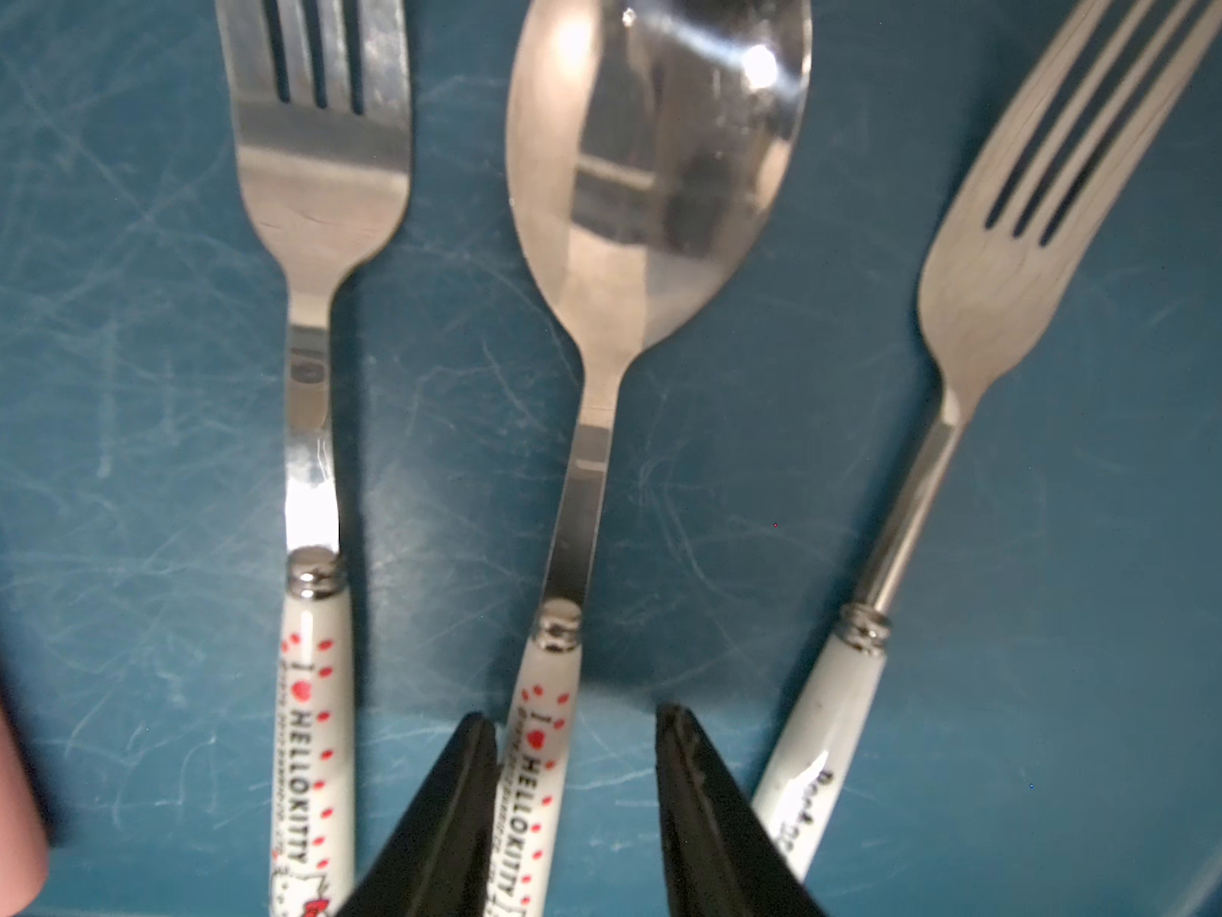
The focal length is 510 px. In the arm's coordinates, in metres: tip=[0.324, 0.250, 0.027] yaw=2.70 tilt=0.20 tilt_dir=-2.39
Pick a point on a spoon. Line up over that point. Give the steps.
Spoon: at (654, 90)
Going straight down, the gripper lands at: (582, 698)
Gap right in the image ≈ 0.010 m
Gap up in the image ≈ 0.101 m
Image right, in the arm's axes = (cos(yaw), sin(yaw)) = (cos(2.70), sin(2.70)) = (-0.904, 0.427)
Image up, in the arm's axes = (-sin(yaw), cos(yaw)) = (-0.427, -0.904)
Move = gap right × image right + gap up × image up = 0.010 × (-0.904, 0.427) + 0.101 × (-0.427, -0.904) = (-0.052, -0.087) m
New position = tip + move = (0.324, 0.250) + (-0.052, -0.087) = (0.272, 0.163) m
Length of the move = √((-0.052)² + (-0.087)²) = 0.101 m
Lined up already (within 0.02 m)? 0.101 ≥ 0.02, so no
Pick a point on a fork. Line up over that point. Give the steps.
Fork: at (1042, 186)
Going straight down, the gripper lands at: (582, 698)
Gap right in the image ≈ 0.072 m
Gap up in the image ≈ 0.091 m
Image right, in the arm's axes = (cos(yaw), sin(yaw)) = (cos(2.70), sin(2.70)) = (-0.904, 0.427)
Image up, in the arm's axes = (-sin(yaw), cos(yaw)) = (-0.427, -0.904)
Move = gap right × image right + gap up × image up = 0.072 × (-0.904, 0.427) + 0.091 × (-0.427, -0.904) = (-0.104, -0.052) m
New position = tip + move = (0.324, 0.250) + (-0.104, -0.052) = (0.220, 0.198) m
Length of the move = √((-0.104)² + (-0.052)²) = 0.116 m
Lined up already (within 0.02 m)? 0.116 ≥ 0.02, so no
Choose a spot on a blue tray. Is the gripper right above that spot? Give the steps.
Blue tray: at (1097, 759)
Going straight down, the gripper lands at: (582, 698)
Gap right in the image ≈ 0.120 m
Gap up in the image ≈ -0.021 m
Image right, in the arm's axes = (cos(yaw), sin(yaw)) = (cos(2.70), sin(2.70)) = (-0.904, 0.427)
Image up, in the arm's axes = (-sin(yaw), cos(yaw)) = (-0.427, -0.904)
Move = gap right × image right + gap up × image up = 0.120 × (-0.904, 0.427) + (-0.021) × (-0.427, -0.904) = (-0.100, 0.070) m
New position = tip + move = (0.324, 0.250) + (-0.100, 0.070) = (0.224, 0.320) m
Length of the move = √((-0.100)² + 0.070²) = 0.122 m
Lined up (within 0.02 m)? 0.122 ≥ 0.02, so no
